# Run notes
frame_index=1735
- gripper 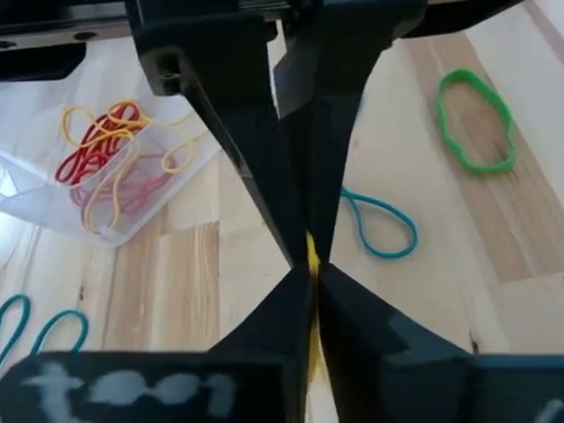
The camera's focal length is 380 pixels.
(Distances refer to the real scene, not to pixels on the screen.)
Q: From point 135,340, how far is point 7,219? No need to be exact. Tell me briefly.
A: I get 19 centimeters.
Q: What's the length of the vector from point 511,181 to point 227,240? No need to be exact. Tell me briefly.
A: 16 centimeters
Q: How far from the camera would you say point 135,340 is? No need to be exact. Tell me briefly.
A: That's 22 centimeters.
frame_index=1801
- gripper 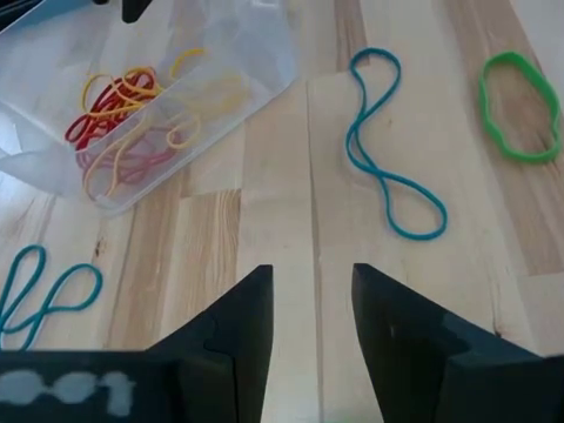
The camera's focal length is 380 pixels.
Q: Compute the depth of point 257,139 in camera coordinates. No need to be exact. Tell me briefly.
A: It's 25 centimeters away.
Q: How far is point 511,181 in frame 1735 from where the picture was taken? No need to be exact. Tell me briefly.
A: 19 centimeters or so.
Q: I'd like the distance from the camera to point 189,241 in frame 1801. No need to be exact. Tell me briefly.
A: About 23 centimeters.
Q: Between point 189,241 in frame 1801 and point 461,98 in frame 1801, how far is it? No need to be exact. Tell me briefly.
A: Approximately 18 centimeters.
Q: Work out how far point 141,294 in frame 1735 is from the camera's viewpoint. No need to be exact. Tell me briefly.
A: Its depth is about 24 centimeters.
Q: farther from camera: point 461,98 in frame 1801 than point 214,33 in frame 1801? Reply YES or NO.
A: NO
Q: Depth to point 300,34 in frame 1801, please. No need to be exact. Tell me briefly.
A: Point 300,34 in frame 1801 sits about 29 centimeters away.
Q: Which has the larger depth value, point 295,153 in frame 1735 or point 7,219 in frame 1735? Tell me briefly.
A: It's point 7,219 in frame 1735.
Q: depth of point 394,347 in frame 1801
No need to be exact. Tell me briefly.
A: 8 centimeters from the camera.
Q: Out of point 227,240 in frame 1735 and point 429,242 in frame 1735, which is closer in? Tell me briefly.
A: Pretty sure it's point 429,242 in frame 1735.
